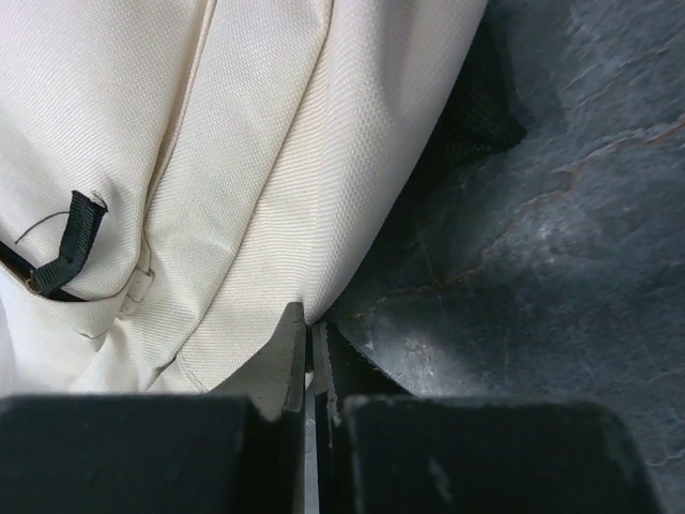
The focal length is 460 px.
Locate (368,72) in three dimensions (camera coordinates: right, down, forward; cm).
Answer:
(0.6, -4.0, 10.0)

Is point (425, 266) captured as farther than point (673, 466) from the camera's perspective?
Yes

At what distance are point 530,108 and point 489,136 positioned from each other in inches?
0.43

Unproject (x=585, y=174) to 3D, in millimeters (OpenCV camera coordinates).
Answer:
(54, -18, 106)

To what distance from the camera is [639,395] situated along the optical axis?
10.4 centimetres

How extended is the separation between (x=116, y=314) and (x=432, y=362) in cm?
11.9

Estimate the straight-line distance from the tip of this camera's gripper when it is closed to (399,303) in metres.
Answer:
0.03

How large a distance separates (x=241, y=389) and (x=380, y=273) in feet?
0.27

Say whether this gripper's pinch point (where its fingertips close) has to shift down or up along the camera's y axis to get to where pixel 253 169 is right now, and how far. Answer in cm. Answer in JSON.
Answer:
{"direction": "up", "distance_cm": 4.3}

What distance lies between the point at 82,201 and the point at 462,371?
128 mm

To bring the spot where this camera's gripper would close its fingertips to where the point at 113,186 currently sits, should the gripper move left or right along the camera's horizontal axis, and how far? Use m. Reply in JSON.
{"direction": "left", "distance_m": 0.062}

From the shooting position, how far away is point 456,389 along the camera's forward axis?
138 millimetres

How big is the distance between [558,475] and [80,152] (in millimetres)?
151

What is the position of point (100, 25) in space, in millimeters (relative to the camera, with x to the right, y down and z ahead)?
(-65, -62, 120)

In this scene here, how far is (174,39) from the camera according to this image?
123mm

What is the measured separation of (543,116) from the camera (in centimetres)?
11.0

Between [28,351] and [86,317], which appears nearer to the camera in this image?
[86,317]

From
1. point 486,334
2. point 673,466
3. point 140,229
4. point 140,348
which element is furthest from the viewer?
point 140,348

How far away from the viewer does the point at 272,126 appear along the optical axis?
0.13 m

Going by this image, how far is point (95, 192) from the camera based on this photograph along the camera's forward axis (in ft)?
0.47

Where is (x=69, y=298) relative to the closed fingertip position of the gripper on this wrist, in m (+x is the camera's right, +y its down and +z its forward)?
(-0.092, -0.002, 0.017)

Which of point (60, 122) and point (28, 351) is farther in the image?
point (28, 351)

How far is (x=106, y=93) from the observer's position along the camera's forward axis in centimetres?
12.8

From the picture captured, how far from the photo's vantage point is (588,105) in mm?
103

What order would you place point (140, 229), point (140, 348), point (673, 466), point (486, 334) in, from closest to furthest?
point (673, 466), point (486, 334), point (140, 229), point (140, 348)

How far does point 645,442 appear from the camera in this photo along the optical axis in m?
0.10

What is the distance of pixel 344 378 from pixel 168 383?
13.3 cm
